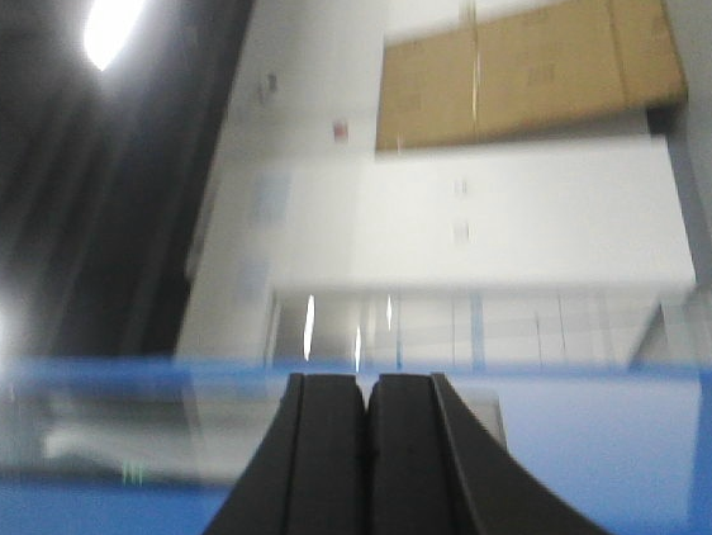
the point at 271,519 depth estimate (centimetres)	8.2
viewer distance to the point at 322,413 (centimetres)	10.5
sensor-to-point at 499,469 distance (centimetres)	8.9
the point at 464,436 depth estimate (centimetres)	9.8
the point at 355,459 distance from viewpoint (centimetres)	9.5
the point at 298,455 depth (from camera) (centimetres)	9.6
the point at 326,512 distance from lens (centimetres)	8.4
